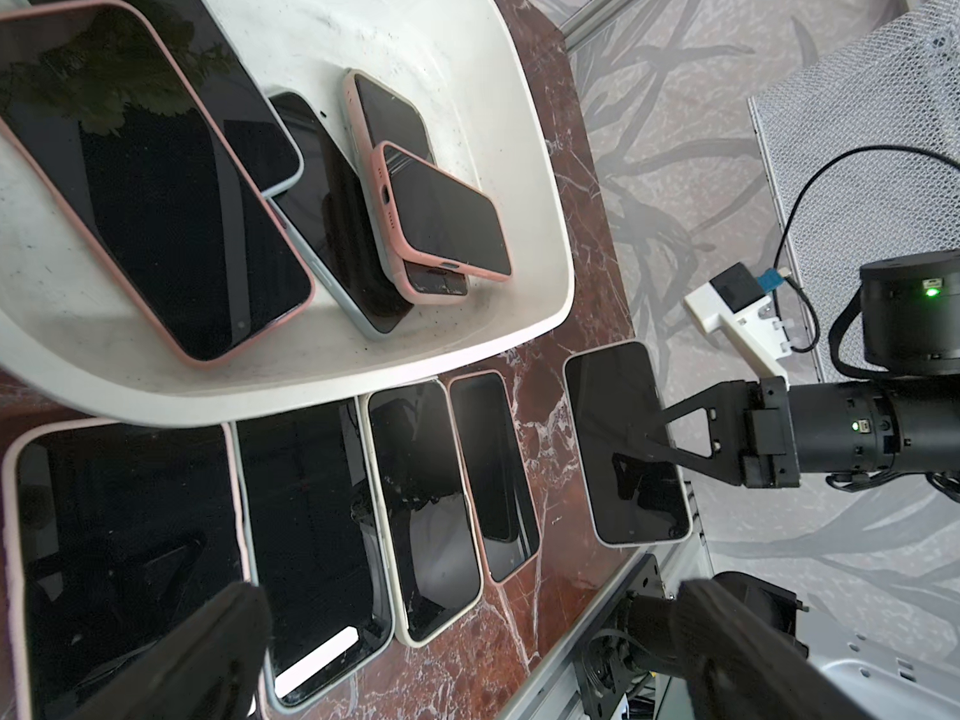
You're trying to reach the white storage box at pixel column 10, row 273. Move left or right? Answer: left
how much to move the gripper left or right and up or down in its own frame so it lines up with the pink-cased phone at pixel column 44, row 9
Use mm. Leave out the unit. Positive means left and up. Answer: 174, 129
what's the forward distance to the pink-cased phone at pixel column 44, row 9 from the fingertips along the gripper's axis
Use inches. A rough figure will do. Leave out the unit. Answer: 6
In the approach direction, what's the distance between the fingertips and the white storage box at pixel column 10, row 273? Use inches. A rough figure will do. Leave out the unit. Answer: 4
